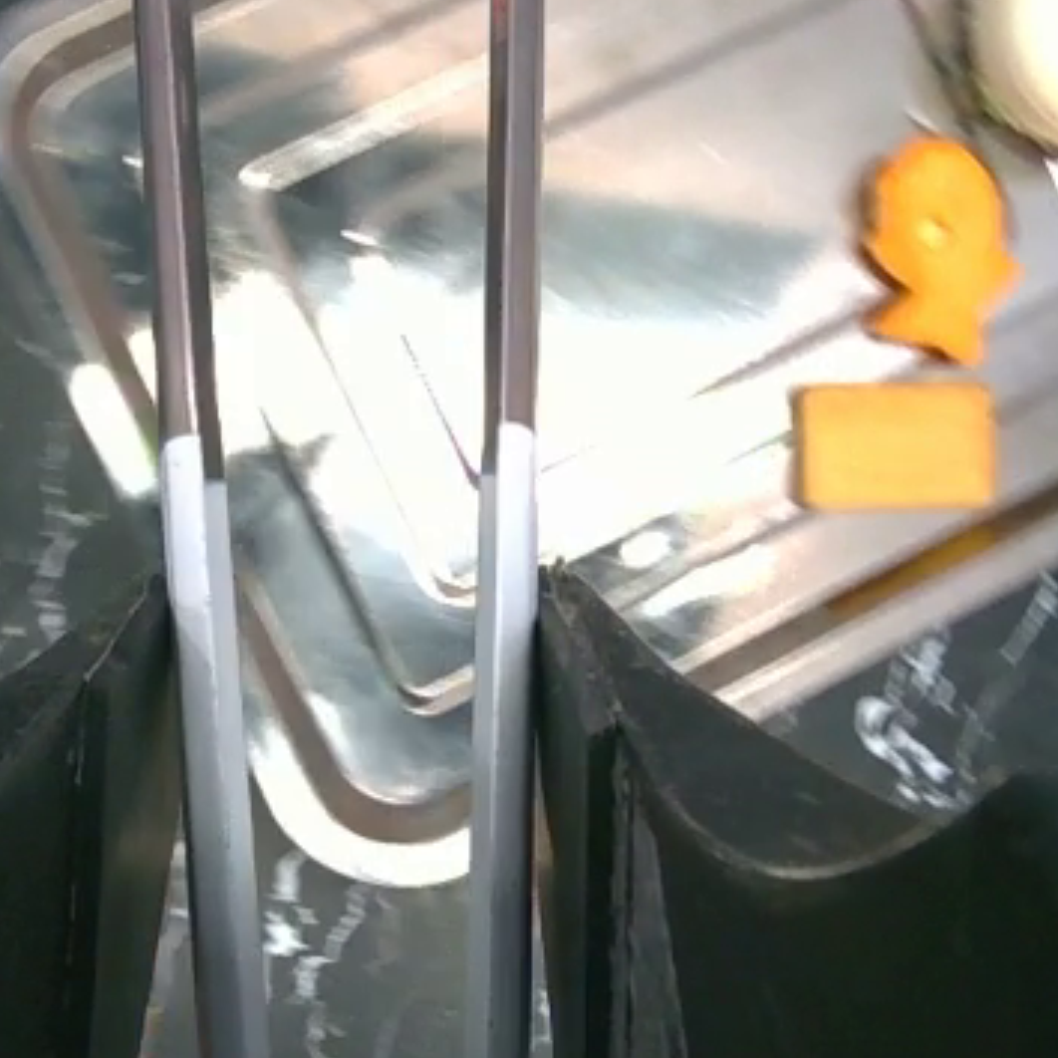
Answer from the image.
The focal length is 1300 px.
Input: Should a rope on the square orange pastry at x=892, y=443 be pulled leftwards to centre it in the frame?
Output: yes
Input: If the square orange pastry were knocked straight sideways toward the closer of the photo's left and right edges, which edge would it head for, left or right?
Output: right
